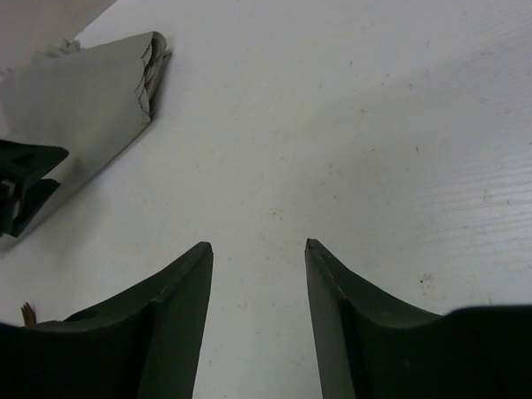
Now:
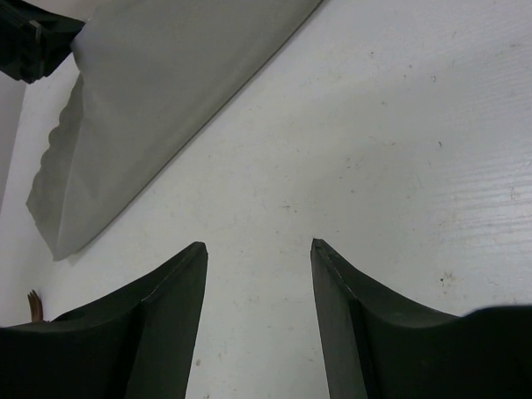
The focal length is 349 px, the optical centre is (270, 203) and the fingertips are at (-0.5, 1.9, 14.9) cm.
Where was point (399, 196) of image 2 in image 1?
[379, 201]
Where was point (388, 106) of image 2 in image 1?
[367, 113]
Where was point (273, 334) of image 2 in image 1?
[262, 340]
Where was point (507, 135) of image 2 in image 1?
[480, 139]
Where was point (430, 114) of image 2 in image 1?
[407, 120]
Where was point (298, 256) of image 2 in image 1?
[285, 262]
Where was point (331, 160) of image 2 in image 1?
[313, 167]
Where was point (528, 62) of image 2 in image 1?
[497, 70]
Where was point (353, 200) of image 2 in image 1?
[336, 205]
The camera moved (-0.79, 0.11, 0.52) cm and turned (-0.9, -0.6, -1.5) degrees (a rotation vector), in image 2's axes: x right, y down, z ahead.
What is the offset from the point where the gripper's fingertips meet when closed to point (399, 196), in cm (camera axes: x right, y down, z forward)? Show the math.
Match in image 1: (379, 201)
Lens distortion: small
Corrected for the turn = (379, 201) rotated by (0.9, 0.6, 1.5) degrees = (383, 198)
Disparity in x = 383 − 399 = -16 px
Pixels from centre = 383 − 270 = 113 px
Depth = (focal length × move right − pixels from centre × move ahead) ÷ disparity = (349 × (-0.79) − 113 × 0.52) ÷ (-16) = (-275.71 − 58.76) ÷ (-16) = -334.47 ÷ (-16) = 20.9 cm
Right of the camera = (x − centre x) × depth ÷ focal length = (399 − 270) × 20.9 ÷ 349 = 7.7 cm
Down from the camera = (y − centre y) × depth ÷ focal length = (196 − 203) × 20.9 ÷ 349 = -0.4 cm
Offset = (right, down, depth) − fingertips = (7.7, -0.4, 20.9) − (-0.5, 1.9, 14.9) = (8.2, -2.3, 6.0) cm
Between the fingers? no
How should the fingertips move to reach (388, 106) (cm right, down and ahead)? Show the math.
Match in image 1: (367, 113)
Lens distortion: small
Corrected for the turn = (367, 113) rotated by (0.9, 0.6, 1.5) degrees = (374, 109)
Disparity in x = 374 − 388 = -14 px
Pixels from centre = 374 − 270 = 104 px
Depth = (focal length × move right − pixels from centre × move ahead) ÷ disparity = (349 × (-0.79) − 104 × 0.52) ÷ (-14) = (-275.71 − 54.08) ÷ (-14) = -329.79 ÷ (-14) = 23.6 cm
Right of the camera = (x − centre x) × depth ÷ focal length = (388 − 270) × 23.6 ÷ 349 = 8.0 cm
Down from the camera = (y − centre y) × depth ÷ focal length = (106 − 203) × 23.6 ÷ 349 = -6.6 cm
Offset = (right, down, depth) − fingertips = (8.0, -6.6, 23.6) − (-0.5, 1.9, 14.9) = (8.5, -8.5, 8.7) cm
Between the fingers? no
